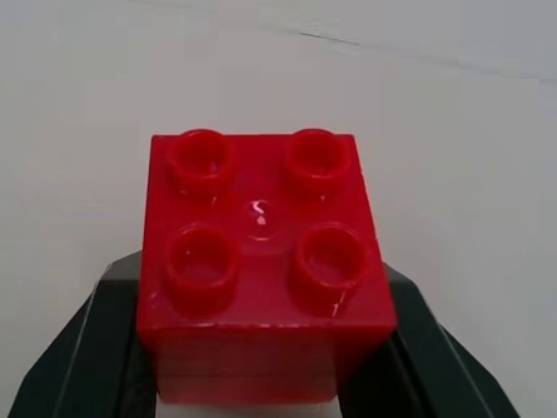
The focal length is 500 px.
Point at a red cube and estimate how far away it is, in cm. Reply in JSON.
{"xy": [264, 299], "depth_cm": 6.3}
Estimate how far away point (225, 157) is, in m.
0.07
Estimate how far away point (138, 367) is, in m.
0.06
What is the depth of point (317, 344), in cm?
6.5
